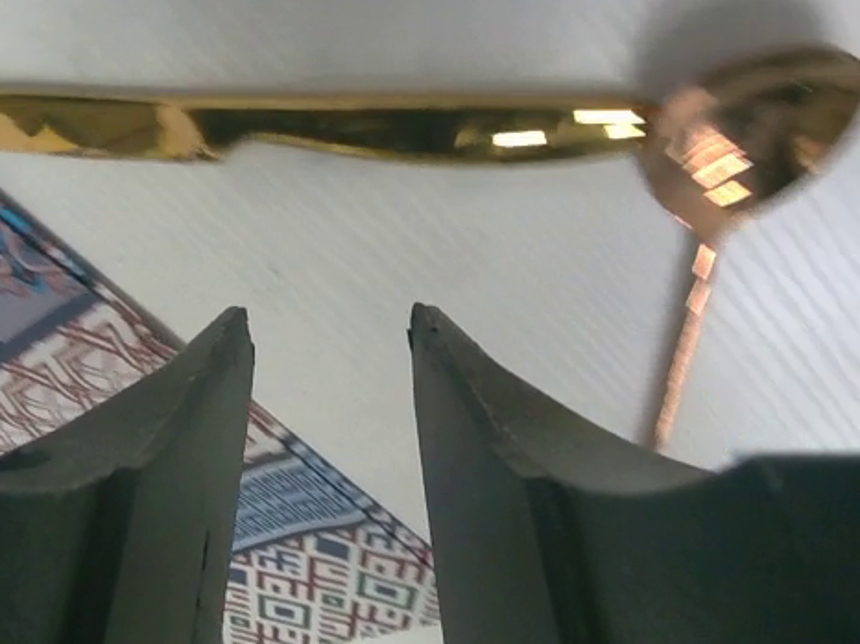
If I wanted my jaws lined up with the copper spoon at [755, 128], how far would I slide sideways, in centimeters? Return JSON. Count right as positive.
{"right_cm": 8.4}
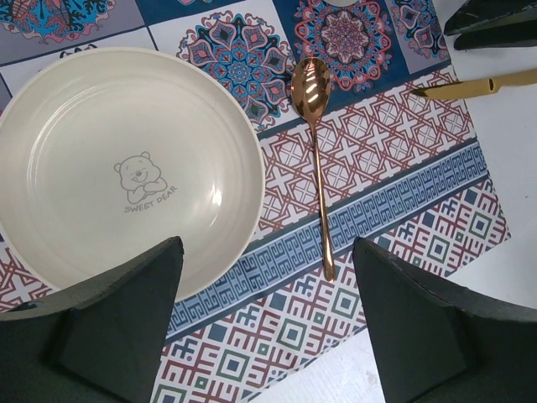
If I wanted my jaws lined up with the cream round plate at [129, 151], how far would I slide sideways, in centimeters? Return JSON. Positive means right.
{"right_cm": -11.6}
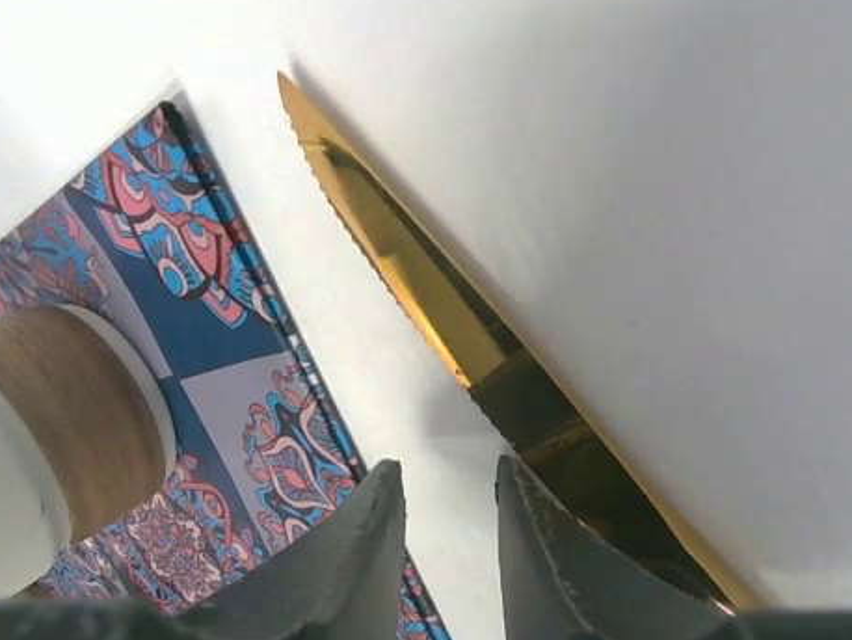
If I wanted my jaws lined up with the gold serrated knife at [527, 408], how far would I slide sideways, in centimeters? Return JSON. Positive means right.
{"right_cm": 1.5}
